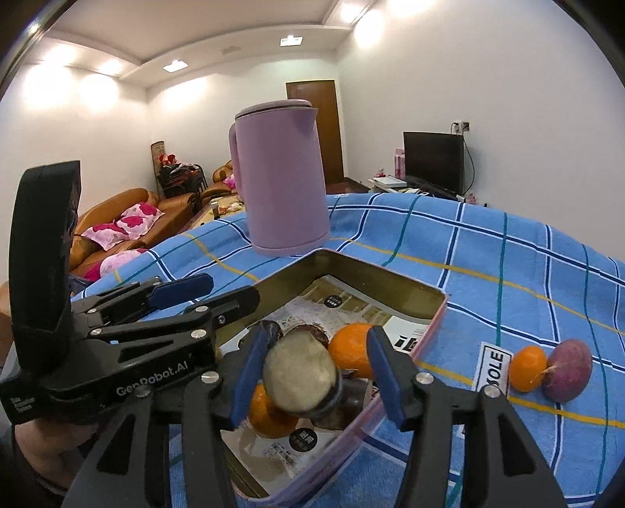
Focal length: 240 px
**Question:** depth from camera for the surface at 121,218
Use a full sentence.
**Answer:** Measured from the camera, the surface at 121,218 is 2015 mm away.

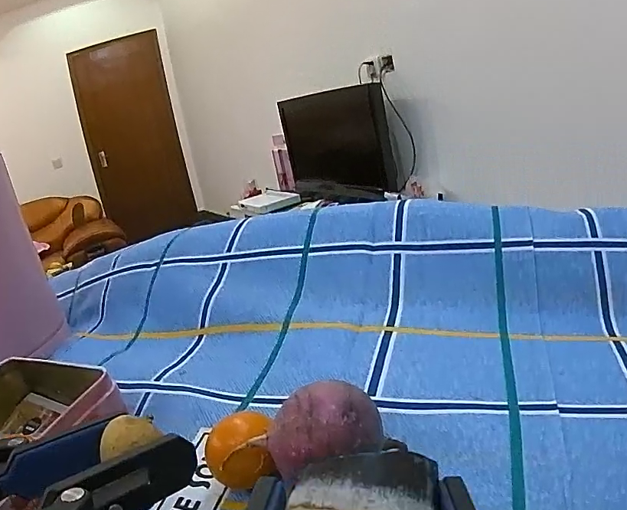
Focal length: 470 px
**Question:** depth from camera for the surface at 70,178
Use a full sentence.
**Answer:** Measured from the camera, the surface at 70,178 is 3909 mm away.

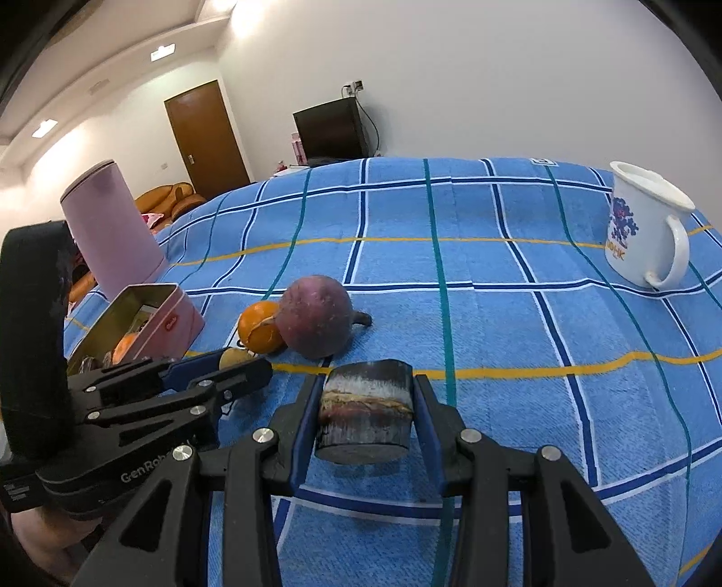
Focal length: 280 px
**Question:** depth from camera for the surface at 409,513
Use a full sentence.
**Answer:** Measured from the camera, the surface at 409,513 is 100 mm away.

